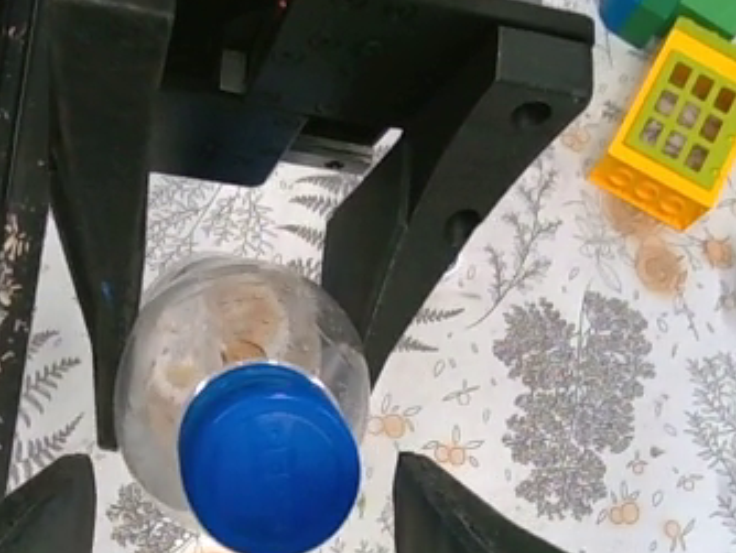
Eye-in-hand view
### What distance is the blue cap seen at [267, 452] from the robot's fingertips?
Approximately 11 millimeters.

